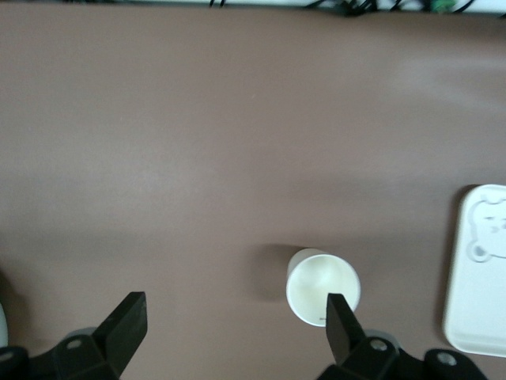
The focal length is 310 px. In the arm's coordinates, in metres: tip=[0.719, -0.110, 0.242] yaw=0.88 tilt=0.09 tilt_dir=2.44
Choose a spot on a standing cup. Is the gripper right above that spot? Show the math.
Standing cup: at (323, 286)
Spot straight below the gripper: (248, 241)
Error right in the picture: about 0.097 m
Error up in the picture: about -0.060 m
Picture right, in the arm's axes = (cos(yaw), sin(yaw)) = (cos(0.88), sin(0.88)) = (0.637, 0.771)
Picture up, in the arm's axes = (-sin(yaw), cos(yaw)) = (-0.771, 0.637)
Move = error right * picture right + error up * picture up = 0.097 * (0.637, 0.771) + (-0.060) * (-0.771, 0.637) = (0.108, 0.037) m
Goal = tip + move = (0.719, -0.110) + (0.108, 0.037) = (0.827, -0.073) m
Distance to move = sqrt(0.108^2 + 0.037^2) = 0.114 m
Lined up (within 0.02 m)? 0.114 >= 0.02, so no
